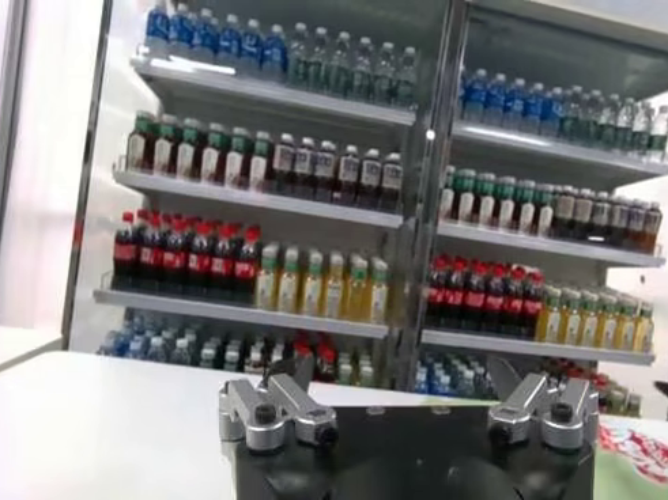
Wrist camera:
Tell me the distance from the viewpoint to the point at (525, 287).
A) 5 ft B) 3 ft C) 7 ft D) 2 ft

A

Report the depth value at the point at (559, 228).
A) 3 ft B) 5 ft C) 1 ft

B

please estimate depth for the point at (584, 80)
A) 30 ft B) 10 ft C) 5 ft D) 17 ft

C

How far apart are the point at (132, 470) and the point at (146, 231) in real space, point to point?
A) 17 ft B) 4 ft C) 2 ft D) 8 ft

B

